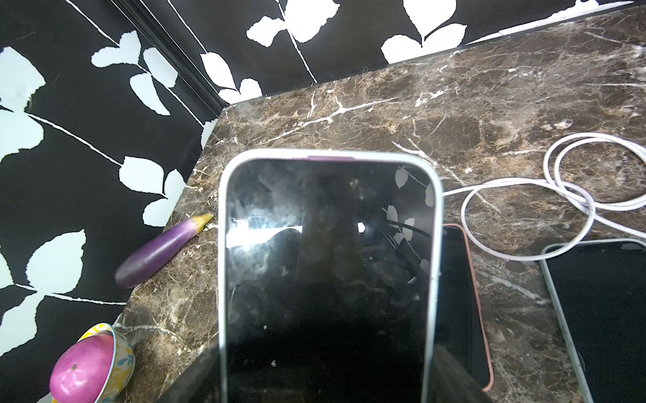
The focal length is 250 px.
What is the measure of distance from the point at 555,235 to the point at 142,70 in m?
0.738

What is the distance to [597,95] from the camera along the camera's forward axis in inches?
11.74

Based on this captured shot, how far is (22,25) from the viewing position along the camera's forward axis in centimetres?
39.1

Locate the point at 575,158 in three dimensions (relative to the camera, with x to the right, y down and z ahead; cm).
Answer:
(27.2, -4.3, 27.6)

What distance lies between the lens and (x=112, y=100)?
49.0 centimetres

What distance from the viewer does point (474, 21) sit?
399 millimetres

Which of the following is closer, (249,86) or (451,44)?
(451,44)

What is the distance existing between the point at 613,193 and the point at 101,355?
630 mm

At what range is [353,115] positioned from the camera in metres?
0.451

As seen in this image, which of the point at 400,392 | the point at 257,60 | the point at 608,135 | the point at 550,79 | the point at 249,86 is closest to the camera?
the point at 400,392

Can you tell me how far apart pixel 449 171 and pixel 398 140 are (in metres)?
0.090

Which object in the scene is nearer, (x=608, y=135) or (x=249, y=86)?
(x=608, y=135)

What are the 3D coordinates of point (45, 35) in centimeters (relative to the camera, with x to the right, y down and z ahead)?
(-45.2, -25.2, 41.4)

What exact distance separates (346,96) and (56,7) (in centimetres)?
50.7

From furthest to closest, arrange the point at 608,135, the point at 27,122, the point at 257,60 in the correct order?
the point at 257,60, the point at 27,122, the point at 608,135

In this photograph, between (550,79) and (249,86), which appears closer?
(550,79)

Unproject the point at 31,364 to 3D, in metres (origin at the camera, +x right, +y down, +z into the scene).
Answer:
(-0.460, 0.240, 0.376)

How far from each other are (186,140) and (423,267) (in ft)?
2.204

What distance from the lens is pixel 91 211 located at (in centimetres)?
45.3

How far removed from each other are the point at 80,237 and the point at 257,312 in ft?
1.785

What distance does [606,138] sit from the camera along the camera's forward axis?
26.5 centimetres

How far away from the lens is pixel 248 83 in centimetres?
61.2

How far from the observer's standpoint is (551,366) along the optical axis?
0.676 ft
